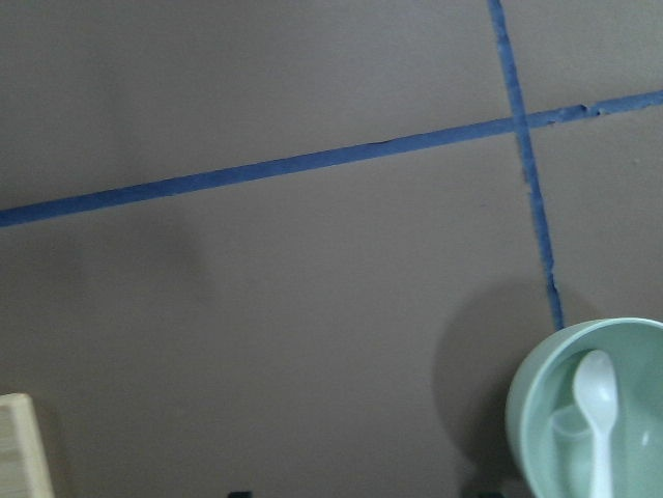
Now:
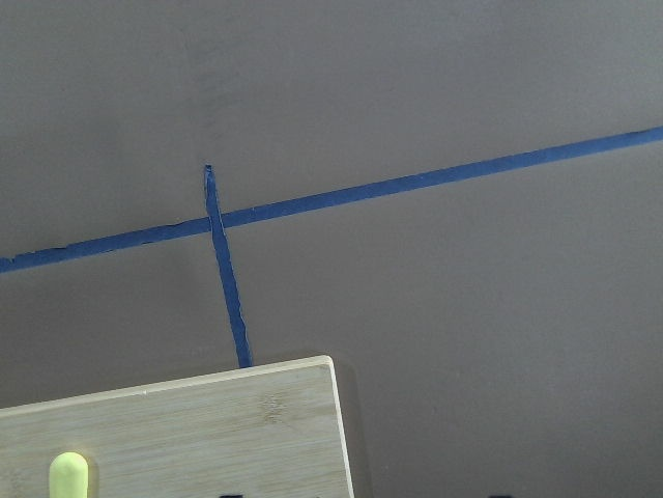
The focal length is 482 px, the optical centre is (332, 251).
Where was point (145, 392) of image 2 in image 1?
out of view
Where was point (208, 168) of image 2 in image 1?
out of view
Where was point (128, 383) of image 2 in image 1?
out of view
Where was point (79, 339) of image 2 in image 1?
out of view
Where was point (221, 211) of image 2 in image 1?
out of view
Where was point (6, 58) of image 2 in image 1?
out of view
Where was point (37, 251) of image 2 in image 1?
out of view
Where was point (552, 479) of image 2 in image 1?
out of view
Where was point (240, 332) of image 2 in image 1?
out of view
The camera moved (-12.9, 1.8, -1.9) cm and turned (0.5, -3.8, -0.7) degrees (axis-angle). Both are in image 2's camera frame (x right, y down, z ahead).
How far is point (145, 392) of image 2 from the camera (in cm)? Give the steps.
Same point in image 1: out of view, so can't triangulate
Estimated depth: about 30.4 cm
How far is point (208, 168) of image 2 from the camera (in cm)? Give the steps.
Same point in image 1: out of view, so can't triangulate
Estimated depth: about 32.0 cm
